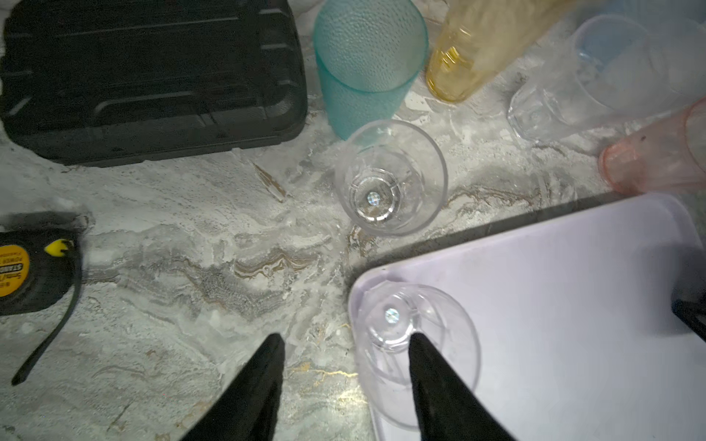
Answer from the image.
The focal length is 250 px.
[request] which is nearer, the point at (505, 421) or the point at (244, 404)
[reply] The point at (244, 404).
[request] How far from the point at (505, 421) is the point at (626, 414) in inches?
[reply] 4.8 in.
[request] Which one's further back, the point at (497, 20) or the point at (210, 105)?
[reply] The point at (210, 105).
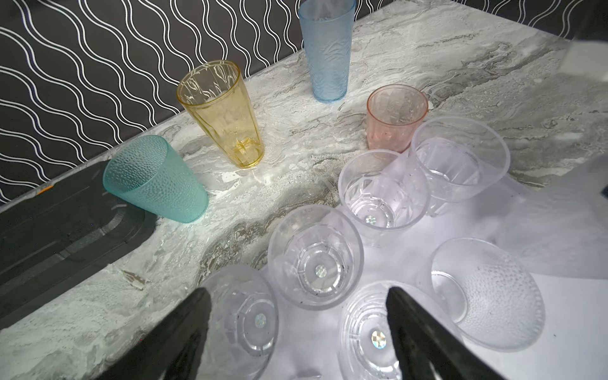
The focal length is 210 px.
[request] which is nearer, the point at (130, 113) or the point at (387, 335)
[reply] The point at (387, 335).
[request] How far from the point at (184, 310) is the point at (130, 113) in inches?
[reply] 21.3 in.
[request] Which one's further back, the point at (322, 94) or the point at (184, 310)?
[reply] The point at (322, 94).
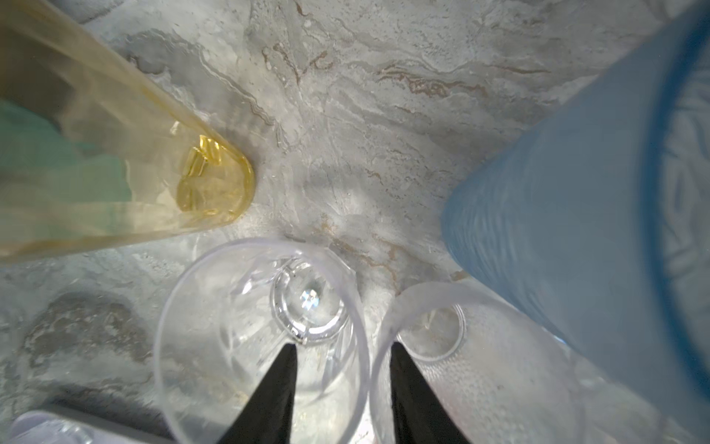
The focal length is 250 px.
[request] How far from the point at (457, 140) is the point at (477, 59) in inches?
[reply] 2.2 in.
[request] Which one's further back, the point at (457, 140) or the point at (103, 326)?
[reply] The point at (103, 326).
